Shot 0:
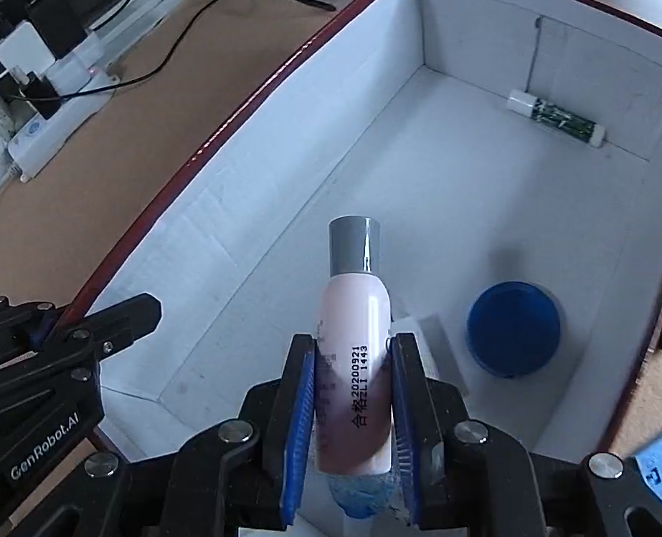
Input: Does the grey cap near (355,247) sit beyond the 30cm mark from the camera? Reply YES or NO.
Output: NO.
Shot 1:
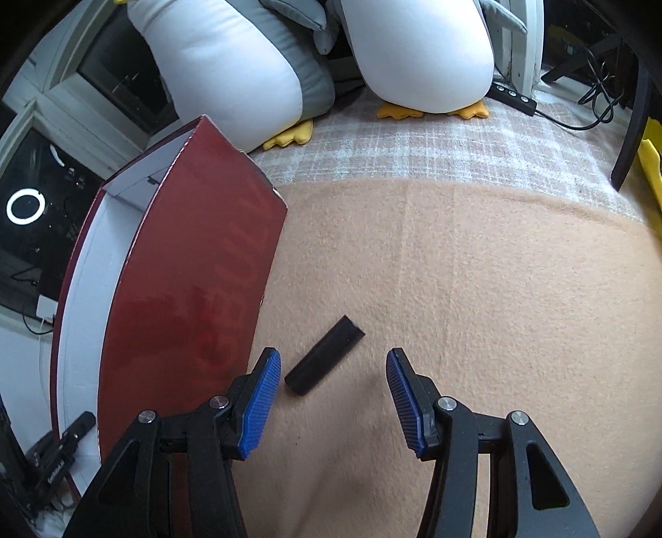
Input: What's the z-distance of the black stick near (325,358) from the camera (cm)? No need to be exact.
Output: 14
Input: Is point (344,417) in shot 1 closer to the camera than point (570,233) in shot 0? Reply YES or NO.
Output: YES.
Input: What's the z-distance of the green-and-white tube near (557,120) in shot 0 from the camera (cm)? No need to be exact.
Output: 26
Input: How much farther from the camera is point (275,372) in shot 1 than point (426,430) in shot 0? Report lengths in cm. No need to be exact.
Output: 3
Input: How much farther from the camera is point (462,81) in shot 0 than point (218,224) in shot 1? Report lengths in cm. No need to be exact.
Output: 17
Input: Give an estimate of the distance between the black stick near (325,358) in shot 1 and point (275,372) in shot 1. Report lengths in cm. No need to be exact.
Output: 3
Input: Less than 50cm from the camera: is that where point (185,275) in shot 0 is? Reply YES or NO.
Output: YES.
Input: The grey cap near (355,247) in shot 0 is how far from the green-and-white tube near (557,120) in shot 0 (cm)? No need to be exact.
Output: 22
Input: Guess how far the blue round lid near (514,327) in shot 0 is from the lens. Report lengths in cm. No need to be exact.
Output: 21
